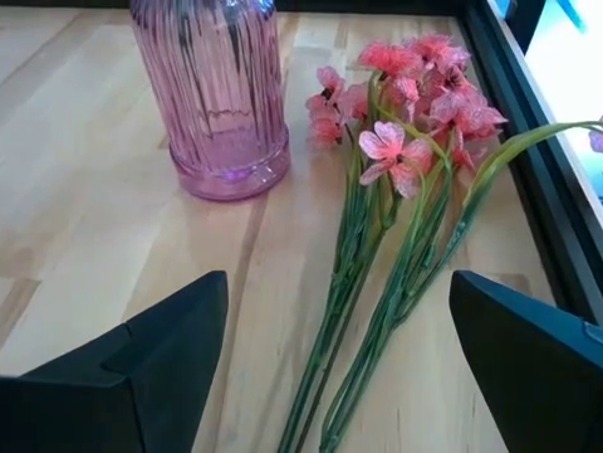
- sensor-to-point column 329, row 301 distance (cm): 17.0
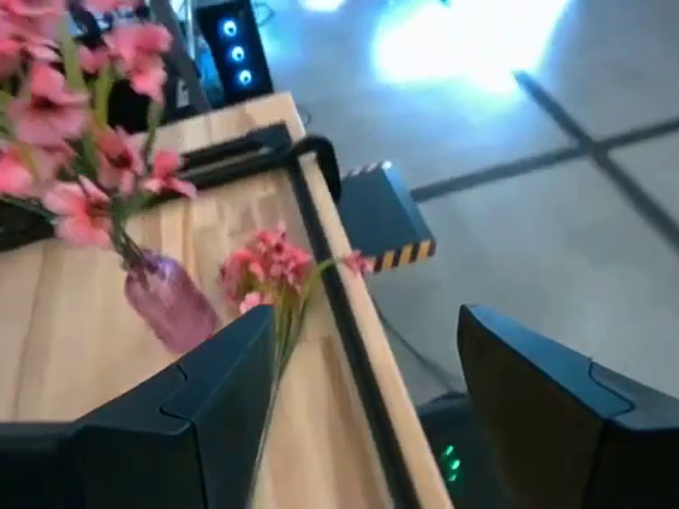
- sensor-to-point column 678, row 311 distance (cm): 131.3
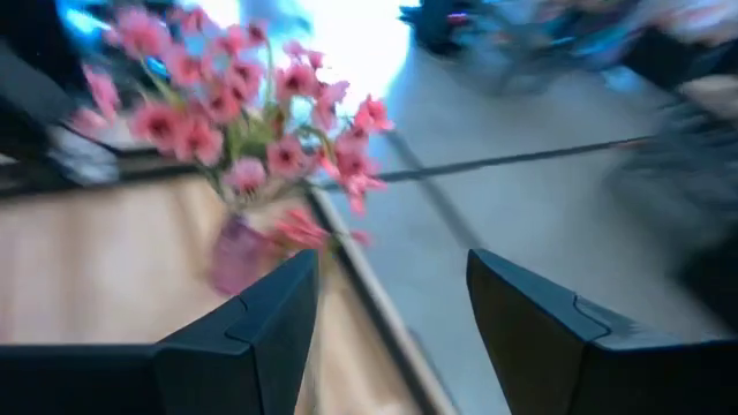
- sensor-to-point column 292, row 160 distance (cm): 29.0
